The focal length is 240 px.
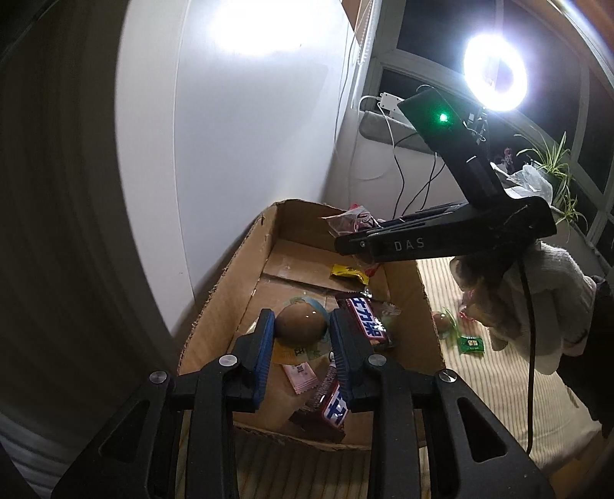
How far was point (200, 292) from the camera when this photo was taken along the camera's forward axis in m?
0.18

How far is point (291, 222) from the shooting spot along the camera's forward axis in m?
0.31

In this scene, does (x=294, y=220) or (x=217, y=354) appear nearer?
(x=217, y=354)

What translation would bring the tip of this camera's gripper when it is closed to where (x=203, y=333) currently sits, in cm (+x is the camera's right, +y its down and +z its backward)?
(-6.4, 1.7, -0.7)

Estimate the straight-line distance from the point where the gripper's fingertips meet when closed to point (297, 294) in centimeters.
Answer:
11.7

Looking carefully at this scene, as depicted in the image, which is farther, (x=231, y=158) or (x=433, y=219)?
(x=231, y=158)

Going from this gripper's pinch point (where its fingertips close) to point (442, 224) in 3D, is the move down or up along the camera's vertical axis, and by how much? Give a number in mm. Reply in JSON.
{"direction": "up", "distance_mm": 50}

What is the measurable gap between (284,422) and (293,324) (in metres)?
0.09

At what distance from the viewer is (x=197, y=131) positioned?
0.11 m

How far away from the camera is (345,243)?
195 mm

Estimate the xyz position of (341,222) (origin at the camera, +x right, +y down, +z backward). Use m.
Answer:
(0.034, -0.028, -0.204)

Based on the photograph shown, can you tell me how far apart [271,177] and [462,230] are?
205mm

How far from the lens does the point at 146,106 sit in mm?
65

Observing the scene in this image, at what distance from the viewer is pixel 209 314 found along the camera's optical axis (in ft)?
0.48

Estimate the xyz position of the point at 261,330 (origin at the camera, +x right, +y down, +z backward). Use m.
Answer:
(-0.018, 0.034, -0.100)

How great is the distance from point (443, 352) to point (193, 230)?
0.905ft

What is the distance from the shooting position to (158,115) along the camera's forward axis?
0.243 ft

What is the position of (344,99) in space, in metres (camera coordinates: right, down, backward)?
(0.109, -0.399, -0.509)

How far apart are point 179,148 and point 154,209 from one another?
3.7 cm

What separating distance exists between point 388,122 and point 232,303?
62.0 cm

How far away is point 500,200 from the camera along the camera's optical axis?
0.09 m

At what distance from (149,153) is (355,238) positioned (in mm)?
160

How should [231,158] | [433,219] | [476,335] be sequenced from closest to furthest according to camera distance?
[433,219], [231,158], [476,335]

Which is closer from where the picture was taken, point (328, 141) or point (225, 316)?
point (225, 316)

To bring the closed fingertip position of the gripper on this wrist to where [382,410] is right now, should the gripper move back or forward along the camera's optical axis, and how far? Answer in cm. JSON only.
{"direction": "back", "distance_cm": 7.7}

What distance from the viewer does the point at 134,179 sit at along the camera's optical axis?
0.08 metres

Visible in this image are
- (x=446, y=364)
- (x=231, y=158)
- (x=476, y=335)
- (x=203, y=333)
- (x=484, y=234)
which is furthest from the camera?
(x=476, y=335)
